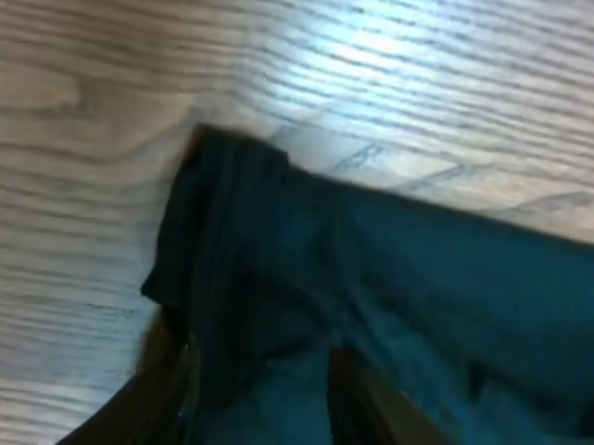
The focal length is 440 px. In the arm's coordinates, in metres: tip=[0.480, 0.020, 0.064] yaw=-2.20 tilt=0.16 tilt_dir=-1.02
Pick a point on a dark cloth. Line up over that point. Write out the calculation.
Dark cloth: pixel (526, 329)
Going straight down, the gripper lands at: (253, 239)
Offset right in the image ≈ 0.113 m
Offset up in the image ≈ -0.043 m
Image right, in the arm's axes = (cos(yaw), sin(yaw)) = (cos(-2.20), sin(-2.20)) = (-0.589, -0.808)
Image up, in the arm's axes = (-sin(yaw), cos(yaw)) = (0.808, -0.589)
Move = offset right * image right + offset up * image up = 0.113 * (-0.589, -0.808) + (-0.043) * (0.808, -0.589) = (-0.101, -0.066) m
Goal = tip + move = (0.480, 0.020) + (-0.101, -0.066) = (0.379, -0.046) m
Length of the move = sqrt((-0.101)^2 + (-0.066)^2) = 0.121 m
Lined up before the move (within 0.02 m)? 0.121 >= 0.02, so no
